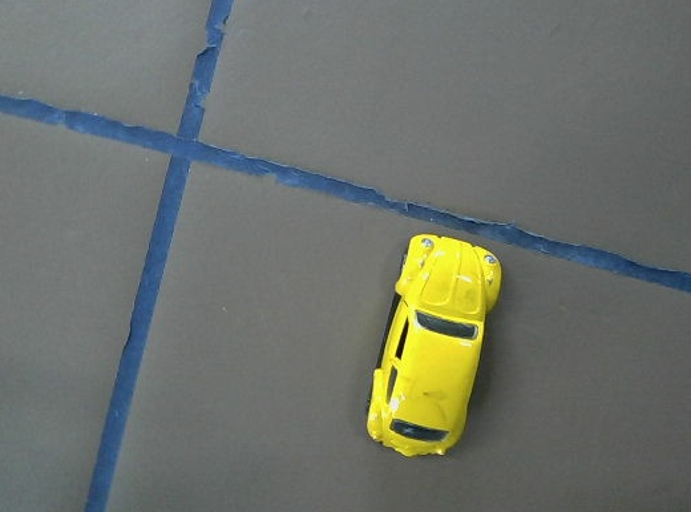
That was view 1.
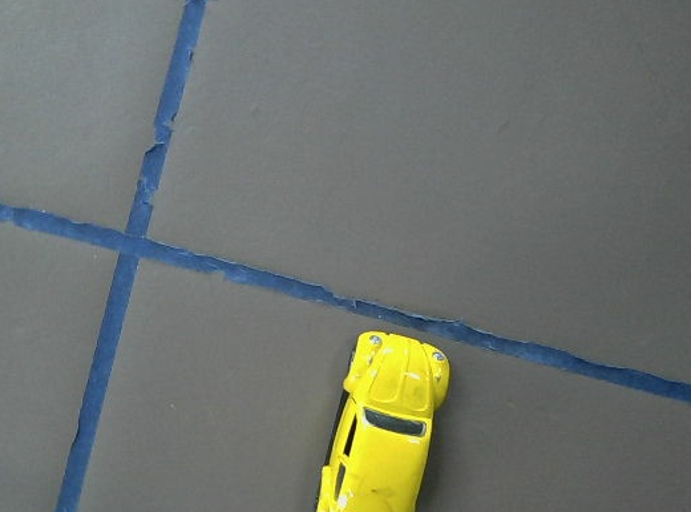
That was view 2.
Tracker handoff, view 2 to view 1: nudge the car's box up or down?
up
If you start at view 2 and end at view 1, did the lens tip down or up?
down
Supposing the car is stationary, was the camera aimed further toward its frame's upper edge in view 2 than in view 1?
yes
